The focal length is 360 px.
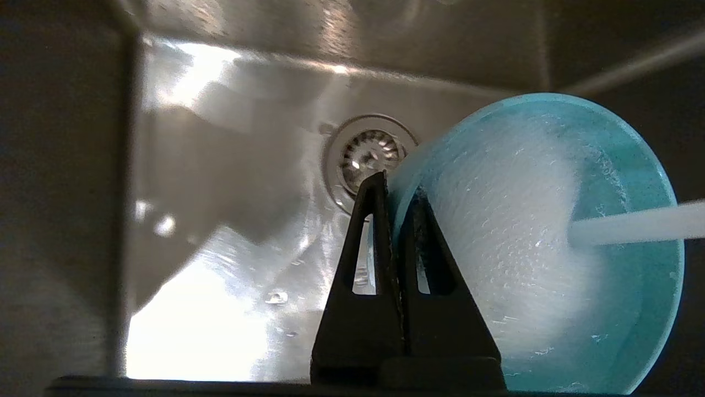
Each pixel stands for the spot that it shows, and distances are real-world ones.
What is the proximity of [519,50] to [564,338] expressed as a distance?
27.8cm

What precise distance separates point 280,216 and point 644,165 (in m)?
0.298

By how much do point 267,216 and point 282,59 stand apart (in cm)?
16.0

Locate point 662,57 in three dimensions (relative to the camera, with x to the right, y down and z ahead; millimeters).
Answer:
(284, -134, 326)

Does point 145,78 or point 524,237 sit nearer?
point 524,237

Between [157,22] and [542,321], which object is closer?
[542,321]

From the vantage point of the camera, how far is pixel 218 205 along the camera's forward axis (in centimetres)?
35.2

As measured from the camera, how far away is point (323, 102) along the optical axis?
37.9 cm

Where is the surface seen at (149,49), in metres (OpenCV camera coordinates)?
(-0.184, -0.139, 0.323)

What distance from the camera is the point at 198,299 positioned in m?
0.342

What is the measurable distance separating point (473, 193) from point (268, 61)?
277mm

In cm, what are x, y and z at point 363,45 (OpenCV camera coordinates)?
(1.0, -15.2, 34.7)

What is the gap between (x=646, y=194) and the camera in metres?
0.152

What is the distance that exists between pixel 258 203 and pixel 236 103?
101 mm

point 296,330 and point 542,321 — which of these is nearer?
point 542,321

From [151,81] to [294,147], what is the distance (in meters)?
0.143

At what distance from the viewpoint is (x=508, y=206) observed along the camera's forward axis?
16.6 centimetres

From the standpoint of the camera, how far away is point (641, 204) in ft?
0.506

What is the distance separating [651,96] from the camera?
343 mm

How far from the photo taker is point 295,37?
1.094 feet

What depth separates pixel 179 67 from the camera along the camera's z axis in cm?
33.5
